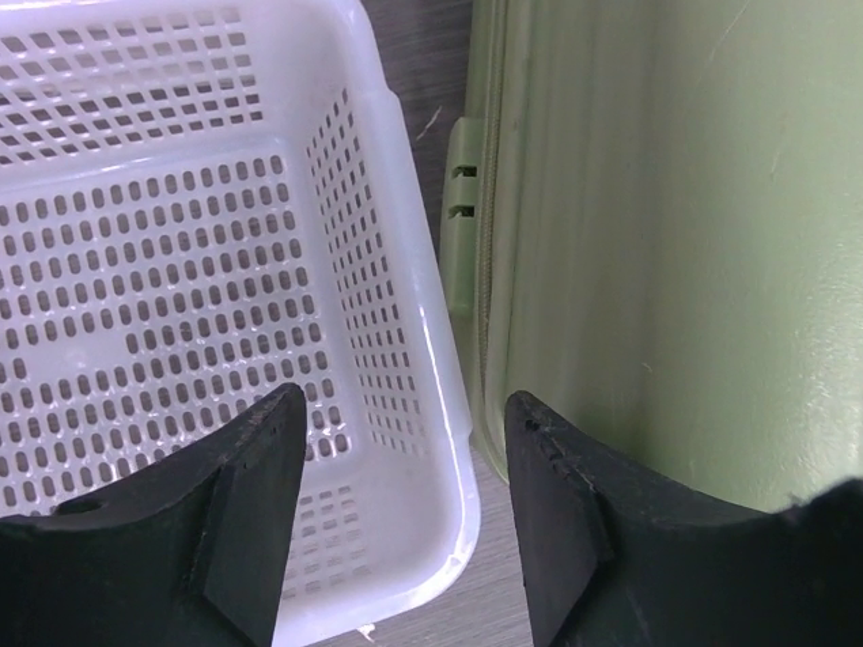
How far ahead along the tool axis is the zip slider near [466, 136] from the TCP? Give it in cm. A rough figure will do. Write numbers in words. Fourteen centimetres.
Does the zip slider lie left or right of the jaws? Right.
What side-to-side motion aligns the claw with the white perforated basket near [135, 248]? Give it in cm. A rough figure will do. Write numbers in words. Fifteen centimetres left.
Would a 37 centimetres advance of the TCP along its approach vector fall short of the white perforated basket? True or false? False.
